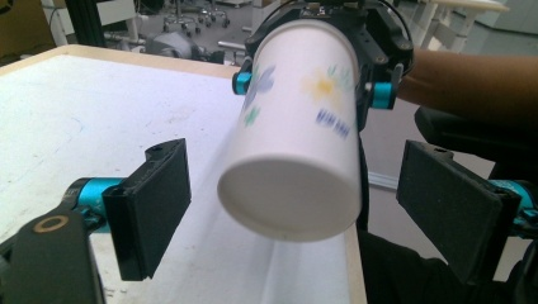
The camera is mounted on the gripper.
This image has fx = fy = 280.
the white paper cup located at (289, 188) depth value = 9.8 centimetres
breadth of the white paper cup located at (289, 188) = 4.8 centimetres
